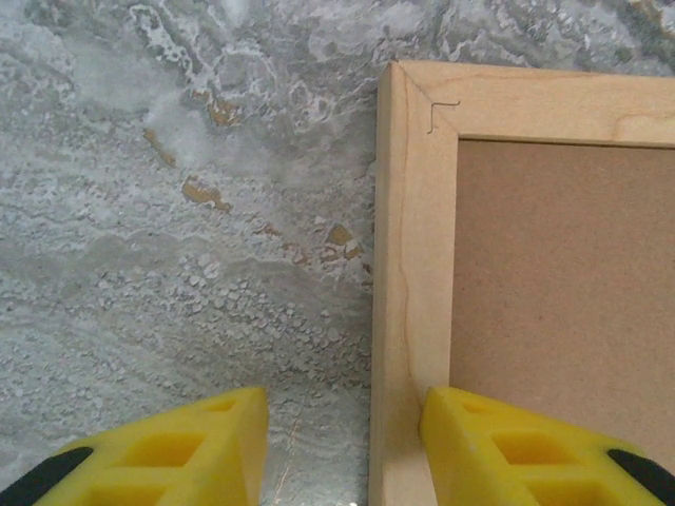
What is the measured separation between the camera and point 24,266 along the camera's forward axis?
0.09m

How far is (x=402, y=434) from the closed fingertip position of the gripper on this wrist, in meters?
0.01

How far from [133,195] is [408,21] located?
7.8 cm

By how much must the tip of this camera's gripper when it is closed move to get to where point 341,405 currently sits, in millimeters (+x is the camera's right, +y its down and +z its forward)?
(-2, 4, 13)

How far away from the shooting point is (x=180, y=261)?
9.8 cm

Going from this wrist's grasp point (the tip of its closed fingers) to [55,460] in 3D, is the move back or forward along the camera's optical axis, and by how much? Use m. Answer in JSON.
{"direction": "back", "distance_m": 0.032}

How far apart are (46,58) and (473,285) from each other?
111 mm

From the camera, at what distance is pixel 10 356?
94mm

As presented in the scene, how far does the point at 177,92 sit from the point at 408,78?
0.05 m

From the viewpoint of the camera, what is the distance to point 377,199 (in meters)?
0.10

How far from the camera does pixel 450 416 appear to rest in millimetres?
76

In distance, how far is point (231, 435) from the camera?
6.8cm

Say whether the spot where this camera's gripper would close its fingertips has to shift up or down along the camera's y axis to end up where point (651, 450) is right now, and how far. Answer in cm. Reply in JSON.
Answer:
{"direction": "down", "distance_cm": 1.9}

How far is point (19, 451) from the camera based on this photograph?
96 mm

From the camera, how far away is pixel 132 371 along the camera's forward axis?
0.10 m

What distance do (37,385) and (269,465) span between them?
0.06 meters

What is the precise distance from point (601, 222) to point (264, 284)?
0.09 m

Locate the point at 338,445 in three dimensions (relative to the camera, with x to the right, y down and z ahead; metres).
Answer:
(-0.001, 0.049, 0.106)

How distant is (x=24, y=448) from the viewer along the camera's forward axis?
0.10 m

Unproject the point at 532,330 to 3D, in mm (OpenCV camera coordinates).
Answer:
(48, 20, 105)

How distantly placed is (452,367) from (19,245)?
106 millimetres

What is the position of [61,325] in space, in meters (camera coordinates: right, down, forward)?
(-0.065, 0.017, 0.095)
